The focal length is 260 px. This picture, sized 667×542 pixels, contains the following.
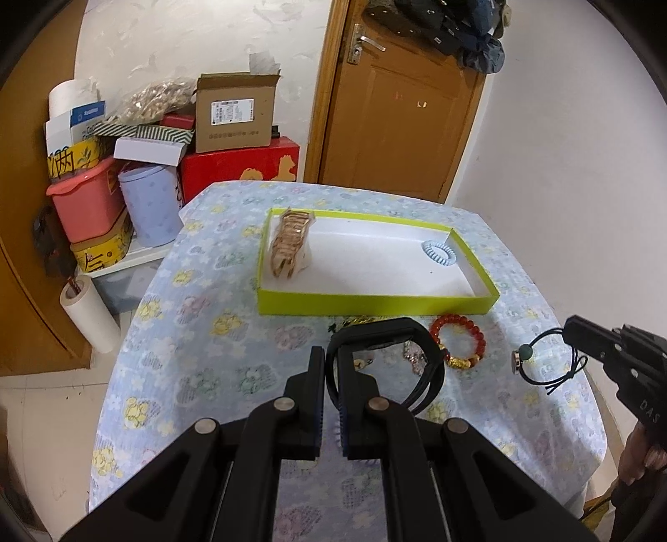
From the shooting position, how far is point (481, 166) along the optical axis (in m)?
1.170

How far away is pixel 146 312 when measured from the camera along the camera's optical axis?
20.9cm

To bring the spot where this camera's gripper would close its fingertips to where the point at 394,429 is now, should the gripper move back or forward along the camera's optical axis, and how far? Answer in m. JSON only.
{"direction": "back", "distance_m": 0.065}

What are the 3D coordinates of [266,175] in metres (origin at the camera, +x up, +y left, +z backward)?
(0.373, 0.213, -0.789)

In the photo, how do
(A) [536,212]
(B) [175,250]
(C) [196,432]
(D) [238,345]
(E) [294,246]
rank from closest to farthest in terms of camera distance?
(C) [196,432], (D) [238,345], (E) [294,246], (B) [175,250], (A) [536,212]

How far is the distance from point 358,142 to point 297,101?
313mm

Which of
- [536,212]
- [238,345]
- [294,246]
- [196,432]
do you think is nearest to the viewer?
[196,432]

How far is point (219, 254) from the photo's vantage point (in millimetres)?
289

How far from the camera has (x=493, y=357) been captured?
0.774 ft

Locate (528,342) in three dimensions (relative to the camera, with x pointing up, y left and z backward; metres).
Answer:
(-0.074, -0.264, -0.259)

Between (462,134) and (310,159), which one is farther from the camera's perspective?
(462,134)

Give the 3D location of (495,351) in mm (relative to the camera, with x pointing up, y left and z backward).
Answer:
(-75, -190, -242)

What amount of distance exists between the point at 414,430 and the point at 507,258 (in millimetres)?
474

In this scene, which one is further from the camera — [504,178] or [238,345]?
[504,178]

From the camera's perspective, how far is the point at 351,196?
1.494 feet

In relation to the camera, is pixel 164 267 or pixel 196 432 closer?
pixel 196 432

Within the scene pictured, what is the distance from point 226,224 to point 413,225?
271 millimetres

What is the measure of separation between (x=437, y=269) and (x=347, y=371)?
28.0 centimetres

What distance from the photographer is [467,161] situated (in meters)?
1.243

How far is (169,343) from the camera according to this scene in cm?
19.4

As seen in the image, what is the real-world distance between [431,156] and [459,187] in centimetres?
36.7

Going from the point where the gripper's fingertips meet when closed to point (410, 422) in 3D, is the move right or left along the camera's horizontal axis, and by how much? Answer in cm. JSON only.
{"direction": "right", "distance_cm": 2.5}

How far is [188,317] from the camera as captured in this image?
217mm

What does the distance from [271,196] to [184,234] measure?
0.542 feet

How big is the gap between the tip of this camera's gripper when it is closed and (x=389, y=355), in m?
0.113

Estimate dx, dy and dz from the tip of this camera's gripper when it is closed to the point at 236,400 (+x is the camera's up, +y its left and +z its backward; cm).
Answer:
(-5.2, 7.1, -4.2)

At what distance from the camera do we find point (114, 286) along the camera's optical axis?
0.639 m
